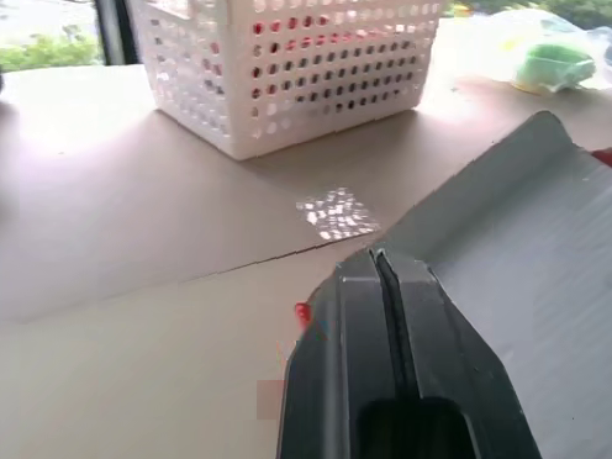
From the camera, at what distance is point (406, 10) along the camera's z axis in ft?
1.279

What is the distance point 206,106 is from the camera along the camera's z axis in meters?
0.349

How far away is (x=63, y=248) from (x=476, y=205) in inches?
8.39

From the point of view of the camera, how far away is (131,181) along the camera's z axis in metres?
0.329

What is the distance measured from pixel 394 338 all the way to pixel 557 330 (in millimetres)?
125

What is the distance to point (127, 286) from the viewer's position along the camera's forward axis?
244 mm

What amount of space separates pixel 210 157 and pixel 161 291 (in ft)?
0.474

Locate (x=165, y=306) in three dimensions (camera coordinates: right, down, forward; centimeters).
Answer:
(-6.7, 3.7, 23.5)

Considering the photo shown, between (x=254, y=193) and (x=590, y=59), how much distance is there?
0.444 m

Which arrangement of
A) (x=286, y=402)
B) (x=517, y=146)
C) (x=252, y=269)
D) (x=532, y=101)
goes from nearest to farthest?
(x=286, y=402) < (x=517, y=146) < (x=252, y=269) < (x=532, y=101)

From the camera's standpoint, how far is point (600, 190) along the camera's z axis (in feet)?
0.625

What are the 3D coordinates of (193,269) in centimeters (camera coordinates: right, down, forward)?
(-5.9, 2.1, 25.7)

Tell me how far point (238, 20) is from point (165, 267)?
0.513ft

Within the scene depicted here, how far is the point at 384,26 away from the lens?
38.4 centimetres

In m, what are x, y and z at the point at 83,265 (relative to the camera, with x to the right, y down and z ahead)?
(-0.115, 0.019, 0.256)

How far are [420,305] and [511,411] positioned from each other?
0.019 metres

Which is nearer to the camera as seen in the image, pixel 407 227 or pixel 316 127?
pixel 407 227

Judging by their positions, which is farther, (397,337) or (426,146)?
(426,146)

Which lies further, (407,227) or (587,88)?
(587,88)

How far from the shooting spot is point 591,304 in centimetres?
16.1

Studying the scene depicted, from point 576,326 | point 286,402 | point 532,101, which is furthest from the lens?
point 532,101

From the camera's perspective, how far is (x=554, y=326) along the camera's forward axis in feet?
0.534

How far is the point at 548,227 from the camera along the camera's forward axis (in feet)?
0.630
